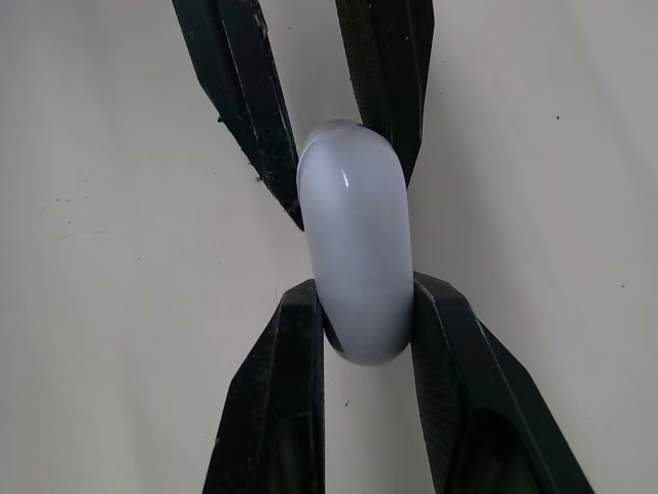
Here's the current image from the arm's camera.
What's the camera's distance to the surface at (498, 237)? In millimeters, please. approximately 179 millimeters
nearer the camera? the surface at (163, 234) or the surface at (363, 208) the surface at (363, 208)
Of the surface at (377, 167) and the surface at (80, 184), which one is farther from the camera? the surface at (80, 184)
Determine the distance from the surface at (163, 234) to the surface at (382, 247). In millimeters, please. approximately 130 millimeters
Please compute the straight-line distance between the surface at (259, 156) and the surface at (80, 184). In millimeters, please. approximately 135 millimeters
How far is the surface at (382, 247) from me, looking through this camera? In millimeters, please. approximately 76 millimeters
